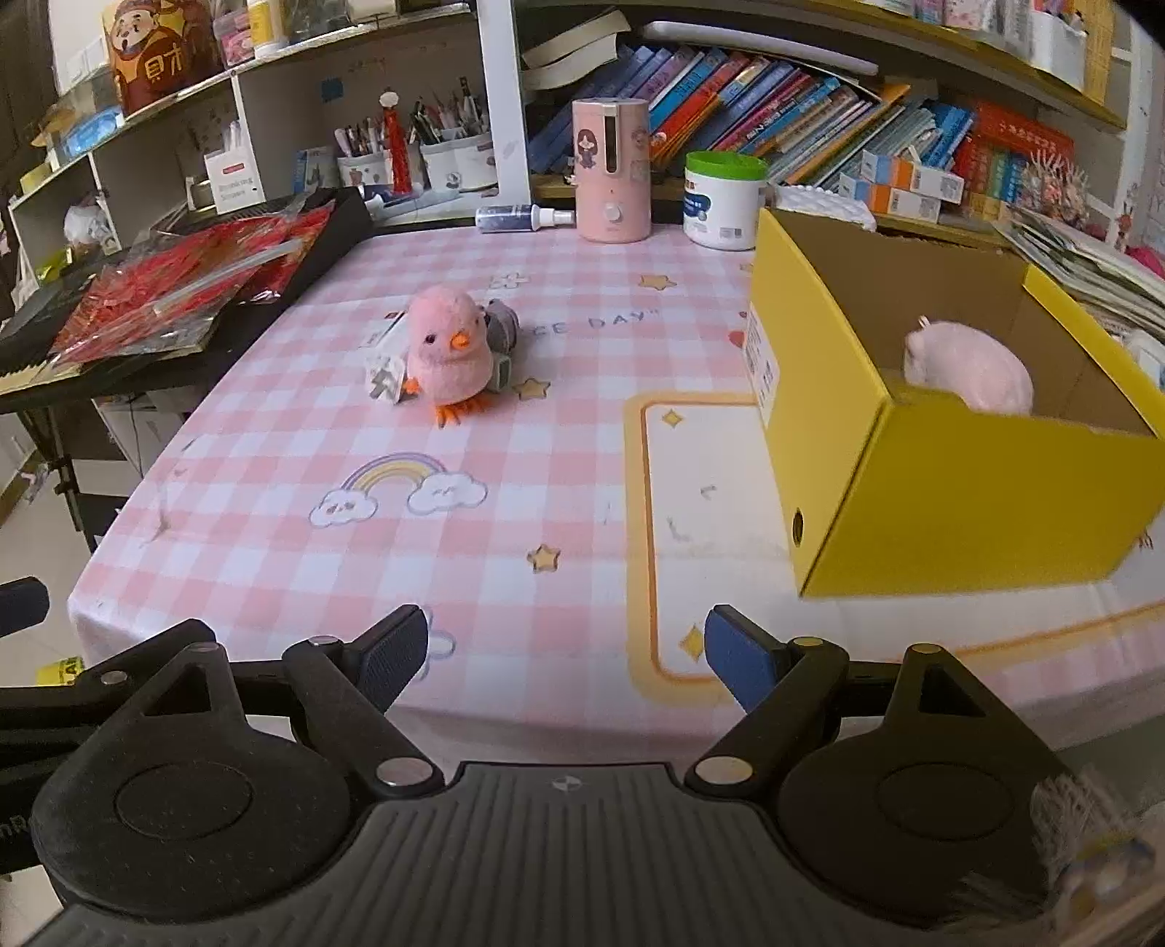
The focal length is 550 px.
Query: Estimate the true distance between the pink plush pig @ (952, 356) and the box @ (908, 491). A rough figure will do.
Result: around 19 centimeters
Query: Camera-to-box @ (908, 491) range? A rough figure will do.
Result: around 19 centimeters
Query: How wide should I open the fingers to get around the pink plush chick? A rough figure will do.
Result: around 5 centimeters
